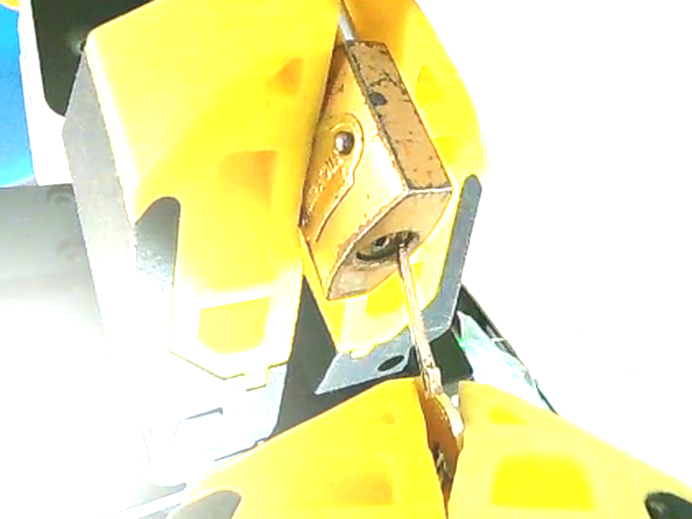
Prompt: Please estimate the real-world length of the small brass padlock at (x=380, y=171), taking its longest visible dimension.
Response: Roughly 0.03 meters.

